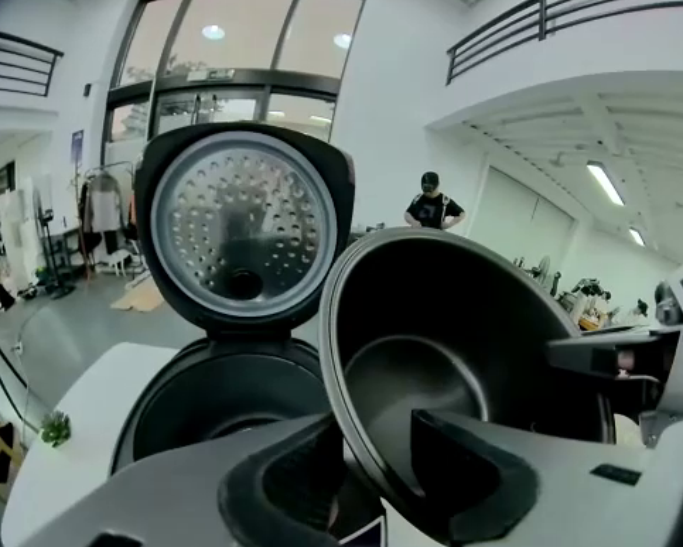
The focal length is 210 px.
[request] Could you figure out which of the spot at 415,175 and the spot at 334,232 is farther away?
[reply] spot at 415,175
[request] Could you figure out which of the spot at 250,313 and the spot at 333,125 is farther away?
[reply] spot at 333,125
[request] Could you figure out which of the spot at 338,160 and the spot at 357,139 is farther away?
[reply] spot at 357,139
[request] Please report the distance between the lens and the spot at 441,160. In metres, please.
[reply] 2.68
[request] What's the length of the vector from the spot at 357,139 to the spot at 338,160 in metres?
[reply] 2.80
